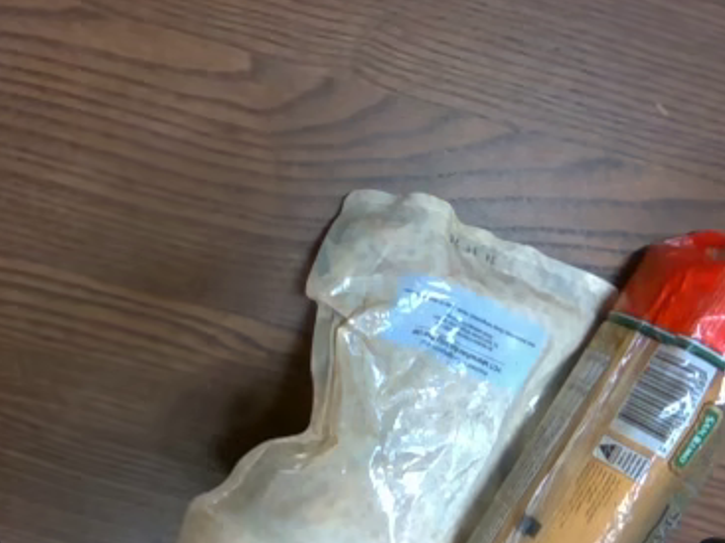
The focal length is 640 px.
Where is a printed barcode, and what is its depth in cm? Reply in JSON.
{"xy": [670, 389], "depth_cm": 27.0}
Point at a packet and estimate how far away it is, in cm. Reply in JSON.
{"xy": [455, 314], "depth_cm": 28.6}
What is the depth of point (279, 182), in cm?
31.2
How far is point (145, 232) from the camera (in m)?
0.31
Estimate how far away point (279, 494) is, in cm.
28.3
